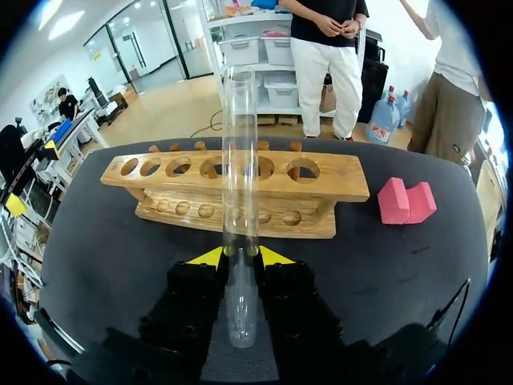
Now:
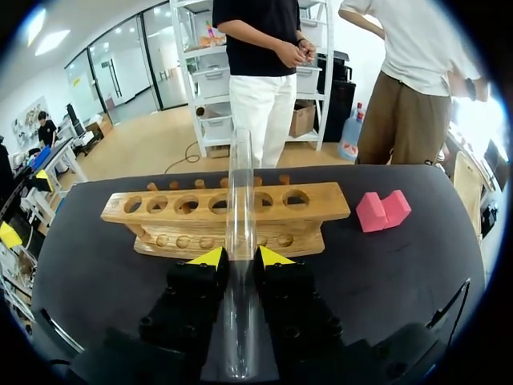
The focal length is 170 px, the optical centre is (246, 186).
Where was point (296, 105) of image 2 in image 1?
[326, 79]
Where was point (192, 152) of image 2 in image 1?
[217, 120]
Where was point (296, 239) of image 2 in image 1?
[304, 218]
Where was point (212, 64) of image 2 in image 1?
[238, 33]
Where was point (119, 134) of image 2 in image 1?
[144, 103]
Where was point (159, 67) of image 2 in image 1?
[184, 38]
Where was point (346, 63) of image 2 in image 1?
[379, 44]
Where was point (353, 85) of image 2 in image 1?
[386, 67]
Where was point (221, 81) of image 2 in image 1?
[248, 50]
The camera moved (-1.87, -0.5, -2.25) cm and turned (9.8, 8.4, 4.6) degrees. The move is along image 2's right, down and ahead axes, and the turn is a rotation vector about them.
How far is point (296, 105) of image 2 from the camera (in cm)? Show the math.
In image 1: (326, 79)
Lens distortion: too large to triangulate
Depth by eye ≈ 133.3 cm
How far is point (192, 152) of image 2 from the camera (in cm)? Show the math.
In image 1: (217, 120)
Lens distortion: small
Without the rotation = (217, 120) rotated by (-9.8, -8.4, -4.6) degrees = (189, 153)
Disparity in x = 189 - 192 = -3 px, too small to triangulate
Depth by eye ≈ 170.5 cm
